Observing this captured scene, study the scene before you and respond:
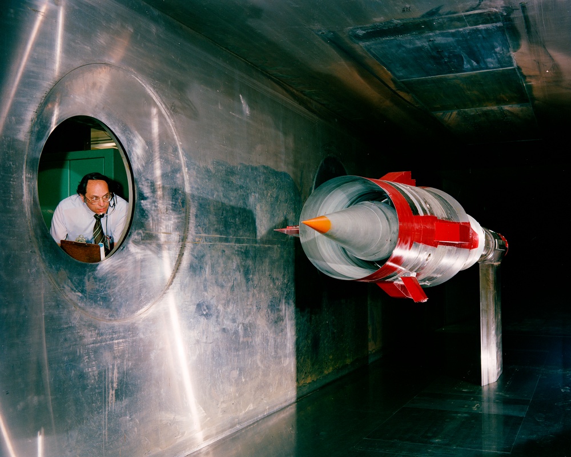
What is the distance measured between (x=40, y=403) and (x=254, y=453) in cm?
153

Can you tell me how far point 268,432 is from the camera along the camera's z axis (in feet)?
13.3

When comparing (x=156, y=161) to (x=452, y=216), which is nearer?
(x=156, y=161)

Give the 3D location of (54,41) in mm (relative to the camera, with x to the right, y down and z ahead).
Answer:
(-1165, -943, 2719)

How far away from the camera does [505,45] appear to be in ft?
13.4

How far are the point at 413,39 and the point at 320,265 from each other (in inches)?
71.7

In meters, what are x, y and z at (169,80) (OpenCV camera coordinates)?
(-0.77, -0.98, 3.58)

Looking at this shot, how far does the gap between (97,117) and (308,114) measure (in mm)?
2911

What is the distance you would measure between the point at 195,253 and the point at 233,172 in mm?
794

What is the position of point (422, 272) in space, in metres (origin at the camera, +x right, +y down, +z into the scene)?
(0.93, 0.30, 3.66)

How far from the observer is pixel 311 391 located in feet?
17.6

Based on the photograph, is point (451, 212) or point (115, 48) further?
point (451, 212)

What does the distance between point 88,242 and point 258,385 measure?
184 centimetres

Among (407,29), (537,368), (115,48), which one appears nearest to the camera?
(115,48)

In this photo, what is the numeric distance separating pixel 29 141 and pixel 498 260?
4.77 meters

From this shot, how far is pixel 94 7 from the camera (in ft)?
9.82

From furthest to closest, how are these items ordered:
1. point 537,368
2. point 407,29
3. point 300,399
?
point 537,368 > point 300,399 > point 407,29

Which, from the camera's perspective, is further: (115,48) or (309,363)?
(309,363)

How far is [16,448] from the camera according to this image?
2.46 meters

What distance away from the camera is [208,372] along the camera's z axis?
3846 millimetres

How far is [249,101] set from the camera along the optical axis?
450 cm

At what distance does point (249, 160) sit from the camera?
176 inches

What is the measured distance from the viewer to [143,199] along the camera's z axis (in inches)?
130
